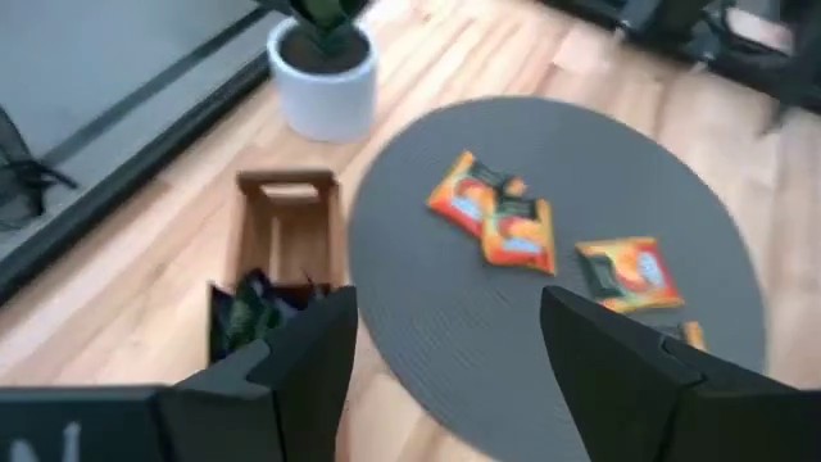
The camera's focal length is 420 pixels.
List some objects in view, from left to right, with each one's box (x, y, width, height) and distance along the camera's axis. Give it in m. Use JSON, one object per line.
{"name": "brown wooden box", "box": [226, 169, 119, 130], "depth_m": 0.341}
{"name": "white plant pot", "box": [267, 18, 110, 124], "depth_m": 0.366}
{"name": "round gray placemat", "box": [349, 98, 416, 364], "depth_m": 0.322}
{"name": "orange snack packet", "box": [427, 151, 99, 86], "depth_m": 0.385}
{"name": "orange snack packet", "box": [482, 196, 75, 79], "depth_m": 0.367}
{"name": "orange snack packet", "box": [577, 237, 107, 75], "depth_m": 0.360}

